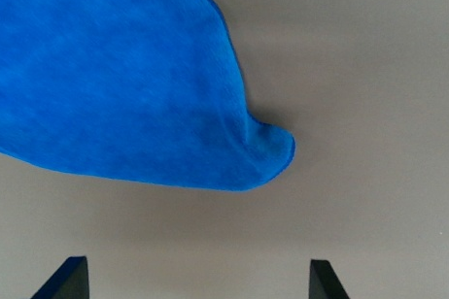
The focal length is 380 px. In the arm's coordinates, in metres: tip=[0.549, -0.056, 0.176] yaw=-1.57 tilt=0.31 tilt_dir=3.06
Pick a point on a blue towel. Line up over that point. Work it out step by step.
Blue towel: at (67, 56)
Where the gripper would land: (217, 116)
Offset right in the image ≈ -0.120 m
Offset up in the image ≈ 0.051 m
Image right, in the arm's axes = (cos(yaw), sin(yaw)) = (cos(-1.57), sin(-1.57)) = (0.001, -1.000)
Image up, in the arm's axes = (-sin(yaw), cos(yaw)) = (1.000, 0.001)
Move = offset right × image right + offset up × image up = -0.120 × (0.001, -1.000) + 0.051 × (1.000, 0.001) = (0.051, 0.120) m
Target = tip + move = (0.549, -0.056) + (0.051, 0.120) = (0.600, 0.064) m
Length of the move = √(0.051² + 0.120²) = 0.130 m
Already lined up (within 0.02 m)? 0.130 ≥ 0.02, so no
